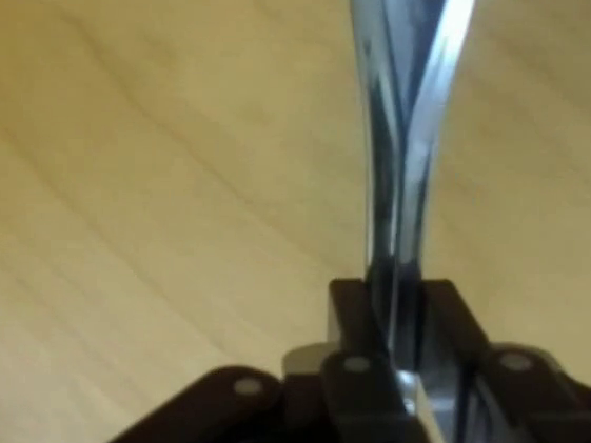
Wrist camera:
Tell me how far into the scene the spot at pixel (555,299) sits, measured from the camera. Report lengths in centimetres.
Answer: about 22.4cm
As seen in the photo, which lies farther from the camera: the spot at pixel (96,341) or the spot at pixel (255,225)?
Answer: the spot at pixel (96,341)
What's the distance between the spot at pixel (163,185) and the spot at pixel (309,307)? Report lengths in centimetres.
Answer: about 6.2cm
